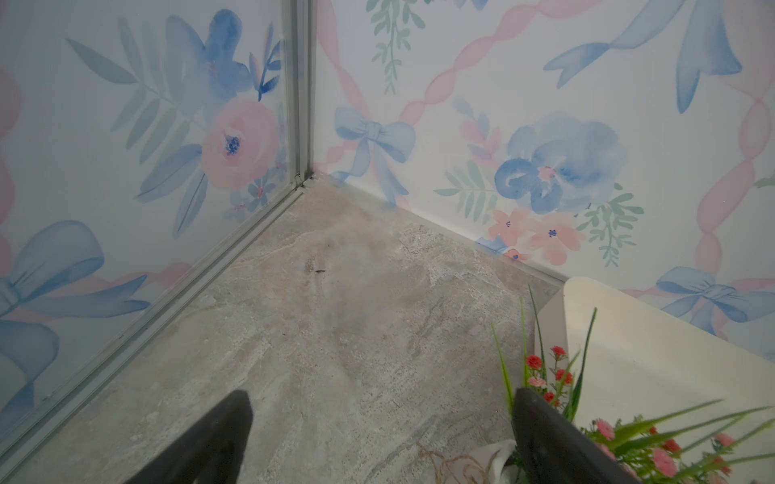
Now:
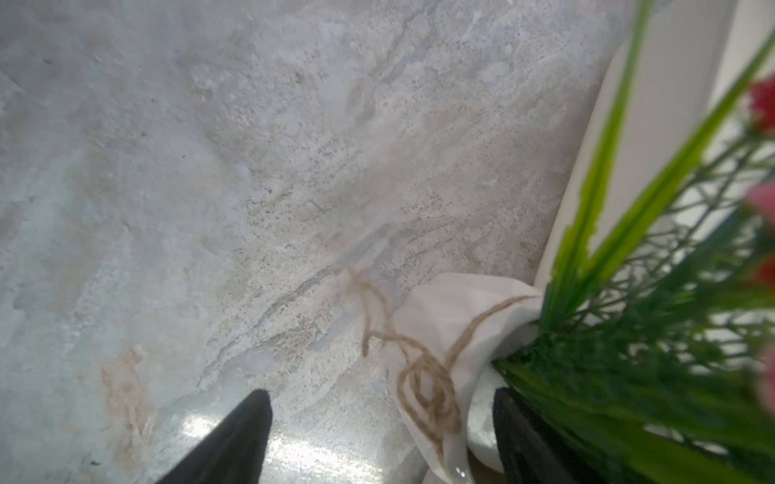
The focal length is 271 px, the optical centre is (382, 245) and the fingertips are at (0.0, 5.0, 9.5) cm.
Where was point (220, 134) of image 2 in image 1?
[349, 364]
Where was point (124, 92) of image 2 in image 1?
[311, 346]
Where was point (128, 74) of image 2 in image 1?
[313, 338]
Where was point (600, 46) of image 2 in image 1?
[527, 315]
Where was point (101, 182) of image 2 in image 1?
[294, 389]
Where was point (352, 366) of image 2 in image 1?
out of view
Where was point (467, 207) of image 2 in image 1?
[478, 405]
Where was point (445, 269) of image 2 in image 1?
[473, 447]
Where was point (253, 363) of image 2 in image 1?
out of view
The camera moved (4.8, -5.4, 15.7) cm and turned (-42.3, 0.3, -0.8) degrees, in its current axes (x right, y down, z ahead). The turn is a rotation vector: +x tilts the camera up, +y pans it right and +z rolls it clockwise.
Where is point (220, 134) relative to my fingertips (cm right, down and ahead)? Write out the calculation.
In image 1: (349, 364)
Lens distortion: small
Without the rotation = (349, 364) rotated by (42.3, -0.3, 0.8) degrees = (348, 153)
Shift in x = 348 − 220 = 128 px
Pixels from centre = 348 − 382 = -34 px
Depth = (focal length × move right − pixels from centre × move ahead) ÷ shift = (271 × 4.8 − (-34) × 15.7) ÷ 128 = (1300.8 − (-533.8)) ÷ 128 = 1834.6 ÷ 128 = 14.3 cm
Right of the camera ≈ -8.5 cm
Down from the camera ≈ -5.5 cm
From the fingertips = (right, down, depth) − fingertips = (-8.5, -5.5, 14.3) − (0.0, 5.0, 9.5) = (-8.5, -10.5, 4.8) cm
Would the fingertips close on that exact spot? no
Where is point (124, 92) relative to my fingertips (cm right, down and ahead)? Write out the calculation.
In image 1: (311, 346)
Lens distortion: small
Without the rotation = (311, 346) rotated by (42.3, -0.3, 0.8) degrees = (309, 135)
Shift in x = 309 − 124 = 185 px
Pixels from centre = 309 − 382 = -73 px
Depth = (focal length × move right − pixels from centre × move ahead) ÷ shift = (271 × 4.8 − (-73) × 15.7) ÷ 185 = (1300.8 − (-1146.1)) ÷ 185 = 2446.9 ÷ 185 = 13.2 cm
Right of the camera ≈ -12.6 cm
Down from the camera ≈ -7.0 cm
From the fingertips = (right, down, depth) − fingertips = (-12.6, -7.0, 13.2) − (0.0, 5.0, 9.5) = (-12.6, -12.0, 3.7) cm
Would the fingertips close on that exact spot? no
